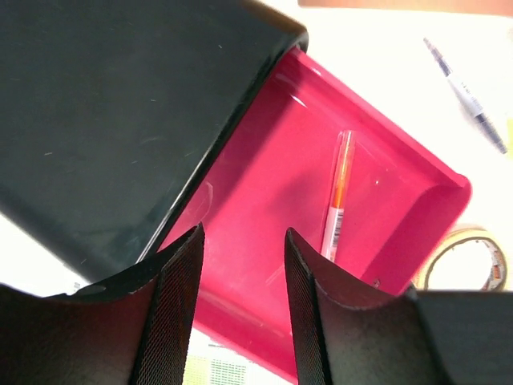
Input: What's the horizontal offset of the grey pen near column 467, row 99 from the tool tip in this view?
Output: right 21.3 centimeters
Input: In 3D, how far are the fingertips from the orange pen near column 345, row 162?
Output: 9.6 centimeters
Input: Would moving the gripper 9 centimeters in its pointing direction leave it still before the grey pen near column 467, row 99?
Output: yep
